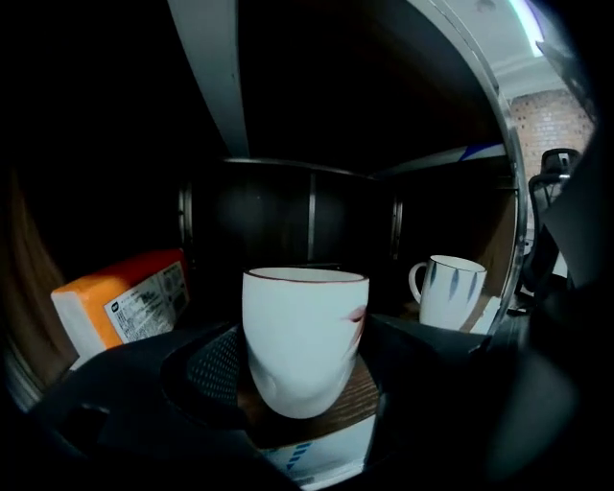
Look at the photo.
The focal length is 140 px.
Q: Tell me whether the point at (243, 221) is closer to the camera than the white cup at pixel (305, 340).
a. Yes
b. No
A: b.
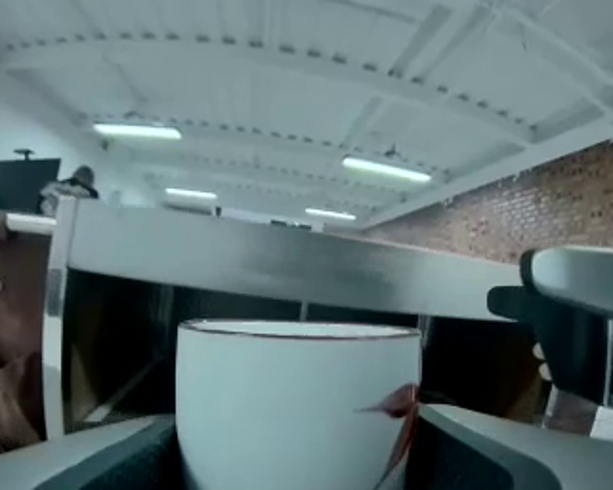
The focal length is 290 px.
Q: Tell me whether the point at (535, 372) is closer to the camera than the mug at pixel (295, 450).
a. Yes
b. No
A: b.
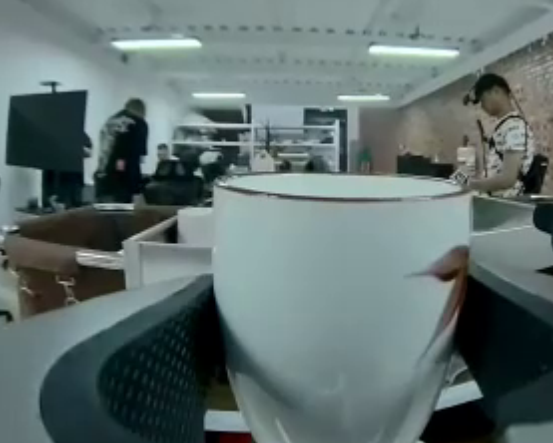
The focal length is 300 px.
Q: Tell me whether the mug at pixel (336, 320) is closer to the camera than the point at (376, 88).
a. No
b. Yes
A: b.
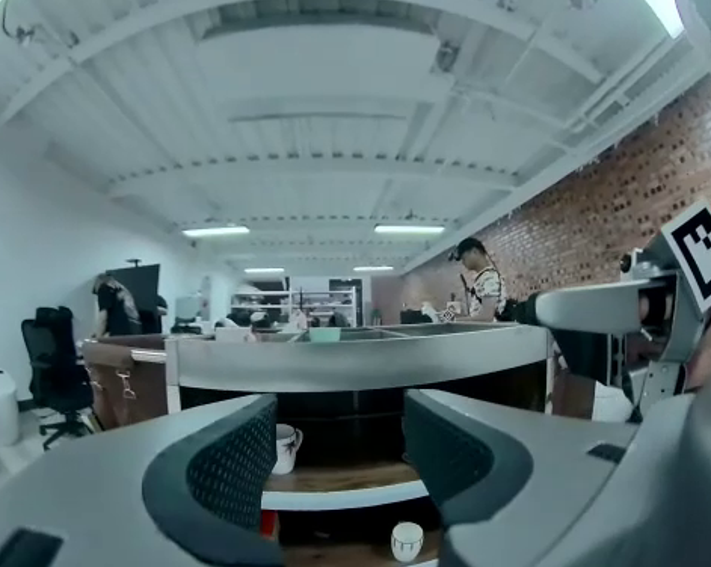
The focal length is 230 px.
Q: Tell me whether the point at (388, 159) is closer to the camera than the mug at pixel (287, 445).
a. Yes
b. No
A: b.
